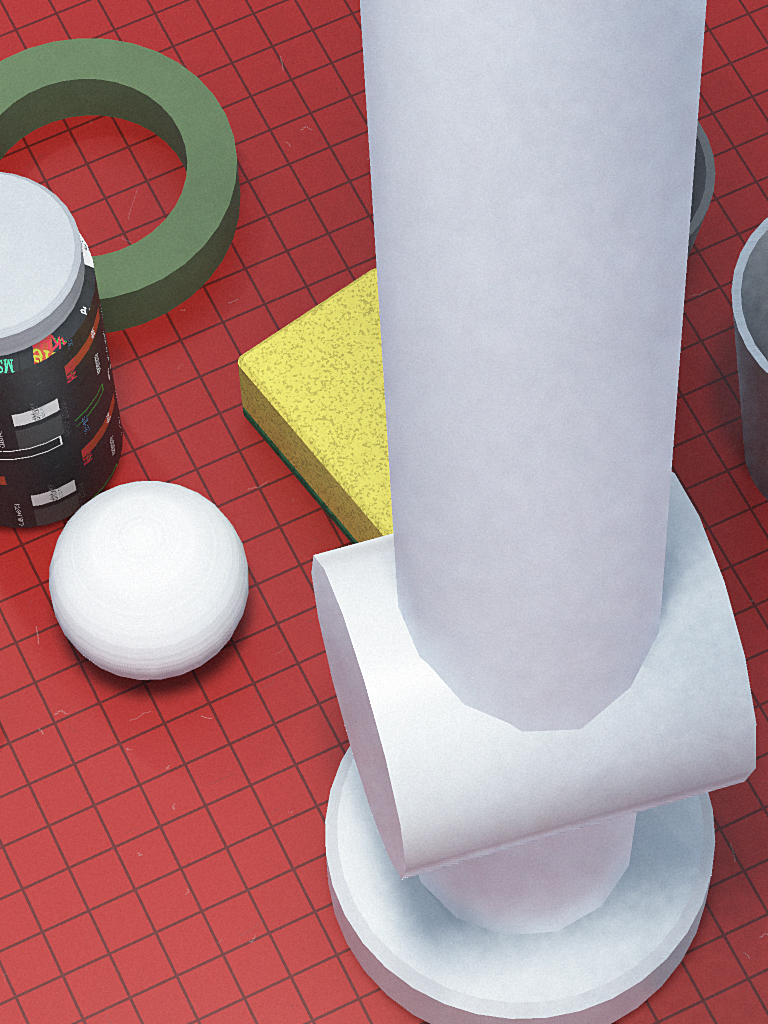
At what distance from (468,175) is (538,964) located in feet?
1.351

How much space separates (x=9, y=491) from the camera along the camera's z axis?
1.140m

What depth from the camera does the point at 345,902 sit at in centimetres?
107.3

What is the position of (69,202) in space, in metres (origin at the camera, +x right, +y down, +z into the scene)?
(-0.115, -0.113, 1.231)

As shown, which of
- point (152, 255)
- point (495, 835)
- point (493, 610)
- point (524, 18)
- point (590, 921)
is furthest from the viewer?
point (152, 255)

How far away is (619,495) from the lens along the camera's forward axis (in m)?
0.829

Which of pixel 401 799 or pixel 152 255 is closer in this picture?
pixel 401 799

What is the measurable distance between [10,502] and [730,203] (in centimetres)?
28.8

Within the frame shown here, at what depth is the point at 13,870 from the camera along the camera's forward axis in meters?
1.114

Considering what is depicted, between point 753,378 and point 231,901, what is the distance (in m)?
0.243

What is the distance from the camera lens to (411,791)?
922 mm

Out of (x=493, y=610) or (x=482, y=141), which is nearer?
(x=482, y=141)

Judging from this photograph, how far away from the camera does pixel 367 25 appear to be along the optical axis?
2.313 feet

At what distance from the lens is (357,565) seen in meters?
0.943

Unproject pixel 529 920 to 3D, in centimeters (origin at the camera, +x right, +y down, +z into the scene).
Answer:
(4.6, 12.8, 105.4)

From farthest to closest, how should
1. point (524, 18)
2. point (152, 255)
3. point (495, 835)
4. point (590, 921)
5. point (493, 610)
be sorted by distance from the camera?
1. point (152, 255)
2. point (590, 921)
3. point (495, 835)
4. point (493, 610)
5. point (524, 18)

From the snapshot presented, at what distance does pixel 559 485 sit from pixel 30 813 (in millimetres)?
365

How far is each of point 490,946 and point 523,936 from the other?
0.036ft

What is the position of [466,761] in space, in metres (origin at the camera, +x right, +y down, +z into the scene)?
(0.023, 0.069, 0.923)

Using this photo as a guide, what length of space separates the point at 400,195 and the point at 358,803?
387 millimetres

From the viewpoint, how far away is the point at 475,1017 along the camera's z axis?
1061mm

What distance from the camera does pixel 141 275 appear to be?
1.188 metres

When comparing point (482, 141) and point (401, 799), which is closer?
point (482, 141)
